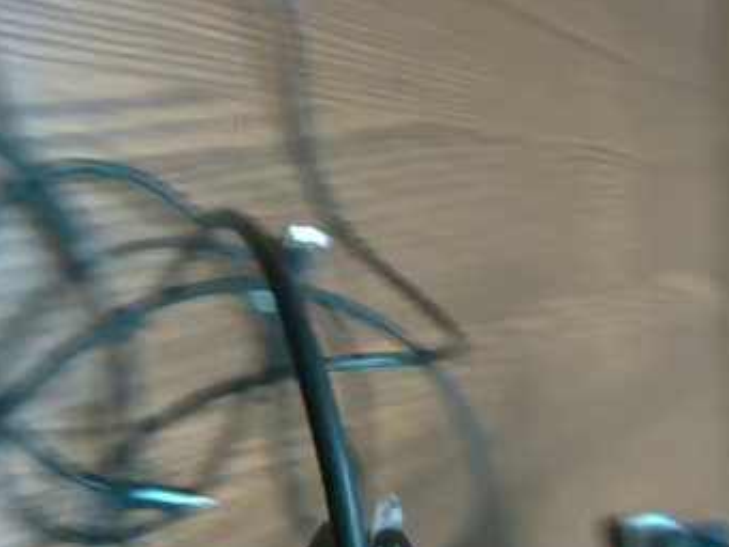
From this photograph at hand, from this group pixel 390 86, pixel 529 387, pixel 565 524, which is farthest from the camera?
pixel 565 524

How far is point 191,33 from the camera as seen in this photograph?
0.936 feet

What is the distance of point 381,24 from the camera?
37.7 centimetres

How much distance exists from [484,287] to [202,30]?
0.770 feet

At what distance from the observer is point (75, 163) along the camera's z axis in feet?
0.805

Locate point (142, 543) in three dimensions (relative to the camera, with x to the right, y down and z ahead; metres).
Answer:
(-0.084, 0.102, 0.255)

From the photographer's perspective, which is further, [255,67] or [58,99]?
[255,67]

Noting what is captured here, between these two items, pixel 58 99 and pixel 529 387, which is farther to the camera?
pixel 529 387

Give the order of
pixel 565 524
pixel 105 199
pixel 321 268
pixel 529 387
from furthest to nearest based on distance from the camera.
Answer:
pixel 565 524, pixel 529 387, pixel 321 268, pixel 105 199

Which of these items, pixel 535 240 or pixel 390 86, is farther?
pixel 535 240

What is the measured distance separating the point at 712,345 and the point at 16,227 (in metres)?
0.795

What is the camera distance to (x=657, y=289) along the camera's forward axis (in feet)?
2.237

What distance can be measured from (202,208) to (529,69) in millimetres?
306

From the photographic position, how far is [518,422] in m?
0.467

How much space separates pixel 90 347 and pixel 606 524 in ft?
1.578

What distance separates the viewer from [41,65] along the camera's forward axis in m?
0.239

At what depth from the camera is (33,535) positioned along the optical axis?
0.226m

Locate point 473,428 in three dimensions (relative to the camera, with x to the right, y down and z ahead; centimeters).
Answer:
(6.8, 9.7, 42.6)

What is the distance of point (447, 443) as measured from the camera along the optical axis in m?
0.406

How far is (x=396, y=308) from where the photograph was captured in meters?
0.375

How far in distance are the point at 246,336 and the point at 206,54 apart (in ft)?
0.387

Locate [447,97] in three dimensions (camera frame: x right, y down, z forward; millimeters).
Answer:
(50, -105, 421)

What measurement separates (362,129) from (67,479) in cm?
21.6
